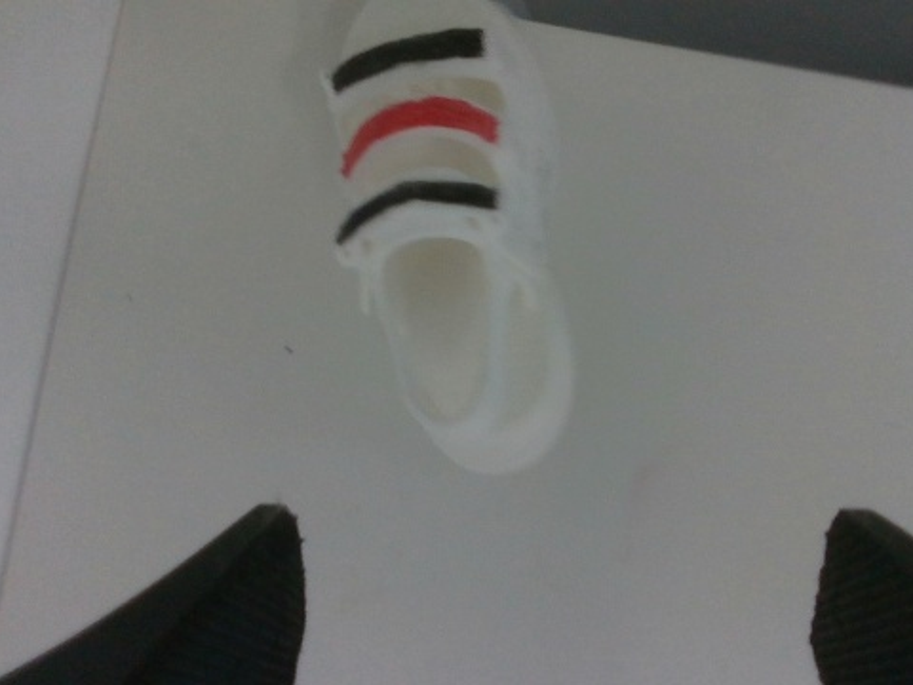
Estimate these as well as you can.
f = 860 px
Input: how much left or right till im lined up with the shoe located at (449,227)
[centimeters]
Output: left 2.1 centimeters
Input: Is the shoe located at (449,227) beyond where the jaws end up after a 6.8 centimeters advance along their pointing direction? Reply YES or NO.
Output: YES
